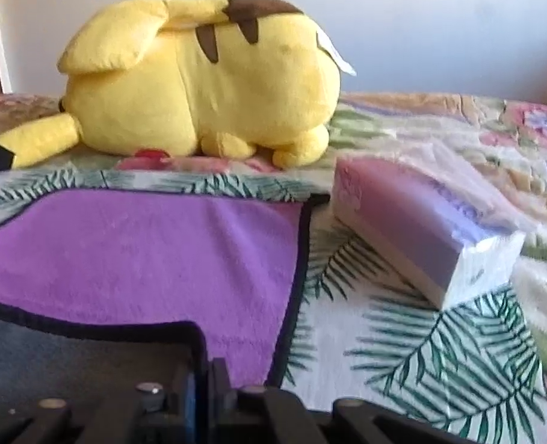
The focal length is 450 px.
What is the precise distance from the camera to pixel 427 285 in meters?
0.291

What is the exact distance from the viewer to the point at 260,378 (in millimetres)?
227

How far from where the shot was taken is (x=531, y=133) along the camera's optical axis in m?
0.660

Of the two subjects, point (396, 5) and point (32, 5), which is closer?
point (396, 5)

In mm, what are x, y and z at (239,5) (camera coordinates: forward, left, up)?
(506, 34, 269)

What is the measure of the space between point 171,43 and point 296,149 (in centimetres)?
20.6

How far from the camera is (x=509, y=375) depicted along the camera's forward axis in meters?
0.234

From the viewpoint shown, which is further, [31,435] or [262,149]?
[262,149]

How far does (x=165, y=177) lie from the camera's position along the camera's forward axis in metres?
0.453

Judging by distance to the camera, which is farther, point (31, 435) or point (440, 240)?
point (440, 240)

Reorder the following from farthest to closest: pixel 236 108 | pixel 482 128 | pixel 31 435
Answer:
pixel 482 128 → pixel 236 108 → pixel 31 435

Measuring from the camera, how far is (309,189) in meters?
0.433

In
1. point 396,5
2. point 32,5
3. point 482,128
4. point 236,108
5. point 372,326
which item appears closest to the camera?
point 372,326

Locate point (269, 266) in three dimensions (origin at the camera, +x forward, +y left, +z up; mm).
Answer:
(314, 3, -31)

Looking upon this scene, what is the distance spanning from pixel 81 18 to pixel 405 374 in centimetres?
166.4

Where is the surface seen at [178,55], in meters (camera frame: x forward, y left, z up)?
(0.520, 0.112, 0.210)

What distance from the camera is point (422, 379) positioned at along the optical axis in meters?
0.232

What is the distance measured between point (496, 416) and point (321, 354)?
11.1 cm

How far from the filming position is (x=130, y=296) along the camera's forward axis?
0.279m

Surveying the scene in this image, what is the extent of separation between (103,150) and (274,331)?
1.273 ft

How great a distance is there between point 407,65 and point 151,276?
1327mm

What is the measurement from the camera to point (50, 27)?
1.459 meters
